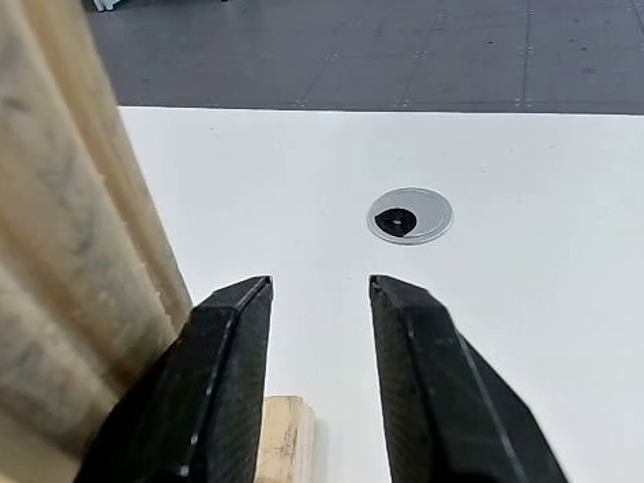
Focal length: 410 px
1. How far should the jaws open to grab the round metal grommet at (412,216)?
approximately 5.8cm
